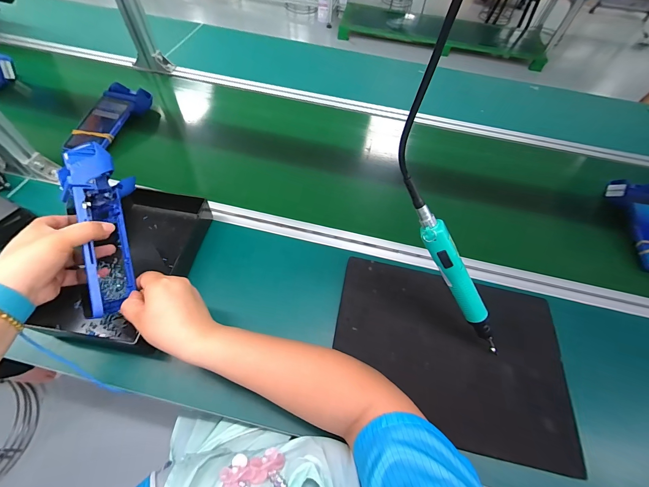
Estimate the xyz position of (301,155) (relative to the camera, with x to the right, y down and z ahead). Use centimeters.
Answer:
(-6.7, -25.3, 82.7)

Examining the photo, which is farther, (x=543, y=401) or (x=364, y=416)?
(x=543, y=401)

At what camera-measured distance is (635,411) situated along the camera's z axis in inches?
14.96

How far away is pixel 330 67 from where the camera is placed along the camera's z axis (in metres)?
0.984

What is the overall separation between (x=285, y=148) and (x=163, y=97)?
0.404 metres

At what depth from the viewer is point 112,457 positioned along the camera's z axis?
1028 millimetres

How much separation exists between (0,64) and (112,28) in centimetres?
52.7

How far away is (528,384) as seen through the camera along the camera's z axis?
0.431 m

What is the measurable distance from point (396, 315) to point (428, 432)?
7.81 inches

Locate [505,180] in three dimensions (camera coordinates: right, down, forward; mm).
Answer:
(526, -183, 834)

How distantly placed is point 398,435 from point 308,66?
1080 mm

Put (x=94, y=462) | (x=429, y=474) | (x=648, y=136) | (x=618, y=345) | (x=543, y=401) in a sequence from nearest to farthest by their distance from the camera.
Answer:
(x=429, y=474) < (x=618, y=345) < (x=543, y=401) < (x=648, y=136) < (x=94, y=462)

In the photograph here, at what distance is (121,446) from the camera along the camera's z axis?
1039 mm

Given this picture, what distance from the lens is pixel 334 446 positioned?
31.3cm

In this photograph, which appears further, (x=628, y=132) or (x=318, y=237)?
(x=628, y=132)

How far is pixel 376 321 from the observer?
0.459m

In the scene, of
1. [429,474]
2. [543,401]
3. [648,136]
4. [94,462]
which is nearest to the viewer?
[429,474]

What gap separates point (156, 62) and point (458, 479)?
3.492 ft

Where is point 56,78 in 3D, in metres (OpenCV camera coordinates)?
(-0.931, -0.571, 0.996)

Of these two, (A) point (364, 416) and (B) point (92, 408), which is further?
(B) point (92, 408)

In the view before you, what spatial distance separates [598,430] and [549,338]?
0.185 m

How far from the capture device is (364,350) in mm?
432

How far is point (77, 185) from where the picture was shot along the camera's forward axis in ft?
1.155
